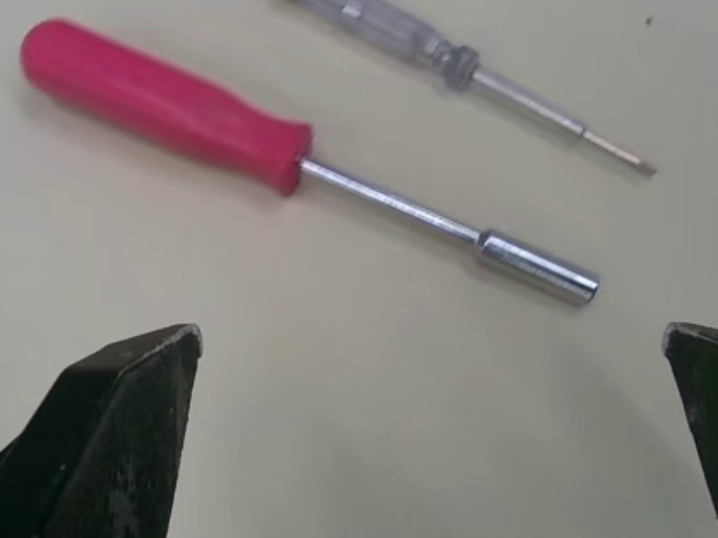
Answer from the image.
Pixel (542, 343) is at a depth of 0.181 m.
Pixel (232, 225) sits 0.196 m from the camera.
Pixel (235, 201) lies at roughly 0.198 m from the camera.
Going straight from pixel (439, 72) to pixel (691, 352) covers 0.144 m.
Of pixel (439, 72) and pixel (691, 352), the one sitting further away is pixel (439, 72).
